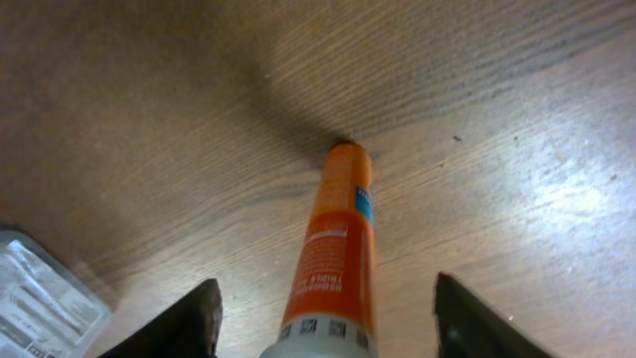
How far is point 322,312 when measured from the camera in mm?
82

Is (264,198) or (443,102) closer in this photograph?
(443,102)

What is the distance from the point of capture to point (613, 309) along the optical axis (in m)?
0.22

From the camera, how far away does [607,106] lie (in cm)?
16.4

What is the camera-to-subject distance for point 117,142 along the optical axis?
21.1cm

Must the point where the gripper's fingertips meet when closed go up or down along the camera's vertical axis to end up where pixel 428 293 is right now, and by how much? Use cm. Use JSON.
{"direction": "down", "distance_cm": 5.0}

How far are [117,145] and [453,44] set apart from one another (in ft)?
0.69

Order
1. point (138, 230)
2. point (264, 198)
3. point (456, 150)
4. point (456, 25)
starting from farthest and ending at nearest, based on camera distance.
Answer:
point (138, 230)
point (264, 198)
point (456, 150)
point (456, 25)

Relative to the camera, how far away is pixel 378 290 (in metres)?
0.24

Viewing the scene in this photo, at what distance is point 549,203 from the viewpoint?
0.19 meters

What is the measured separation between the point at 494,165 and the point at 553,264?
87 millimetres

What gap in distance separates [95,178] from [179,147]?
7.4cm

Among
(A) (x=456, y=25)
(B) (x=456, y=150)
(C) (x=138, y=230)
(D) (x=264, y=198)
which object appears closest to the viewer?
(A) (x=456, y=25)

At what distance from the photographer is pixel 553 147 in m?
0.18

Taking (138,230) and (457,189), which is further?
(138,230)

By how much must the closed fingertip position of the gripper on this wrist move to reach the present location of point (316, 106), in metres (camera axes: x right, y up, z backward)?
(0.001, 0.075, -0.088)

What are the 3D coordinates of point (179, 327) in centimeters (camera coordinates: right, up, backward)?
(-2.9, -3.2, -6.9)

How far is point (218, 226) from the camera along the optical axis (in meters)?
0.23

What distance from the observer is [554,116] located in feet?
0.56

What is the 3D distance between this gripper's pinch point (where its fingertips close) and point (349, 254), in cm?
1.8

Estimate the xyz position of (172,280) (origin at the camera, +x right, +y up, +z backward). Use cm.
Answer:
(-11.8, -8.5, -26.4)

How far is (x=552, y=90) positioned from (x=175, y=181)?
22.8 centimetres

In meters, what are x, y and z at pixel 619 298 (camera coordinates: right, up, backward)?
(0.206, -0.082, -0.216)

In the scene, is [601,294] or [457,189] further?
[601,294]

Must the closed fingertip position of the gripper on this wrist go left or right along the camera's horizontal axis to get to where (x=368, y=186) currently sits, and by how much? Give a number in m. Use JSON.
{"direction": "right", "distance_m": 0.026}

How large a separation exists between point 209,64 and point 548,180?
20.5 cm

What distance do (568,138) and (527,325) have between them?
0.482ft
